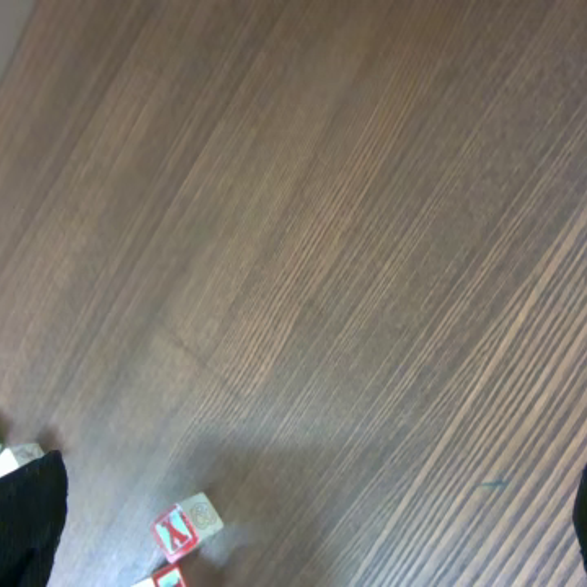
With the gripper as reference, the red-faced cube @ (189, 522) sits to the left.
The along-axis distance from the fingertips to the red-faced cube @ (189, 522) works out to 19 centimeters.
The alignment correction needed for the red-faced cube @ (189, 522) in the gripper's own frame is 9 centimeters left and 22 centimeters down.
